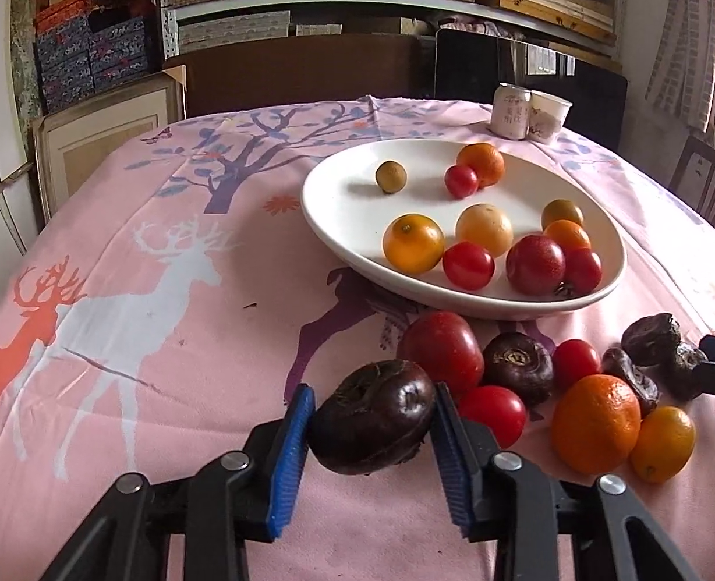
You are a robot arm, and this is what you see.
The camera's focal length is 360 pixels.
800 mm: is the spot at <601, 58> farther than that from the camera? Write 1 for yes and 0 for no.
1

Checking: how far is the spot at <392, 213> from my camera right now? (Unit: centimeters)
approx. 28.6 cm

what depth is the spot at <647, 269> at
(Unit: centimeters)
approx. 25.2 cm

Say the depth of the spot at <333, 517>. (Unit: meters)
approx. 0.122 m

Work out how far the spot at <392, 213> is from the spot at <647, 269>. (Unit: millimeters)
approx. 246 mm

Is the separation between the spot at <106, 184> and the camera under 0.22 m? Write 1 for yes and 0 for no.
0

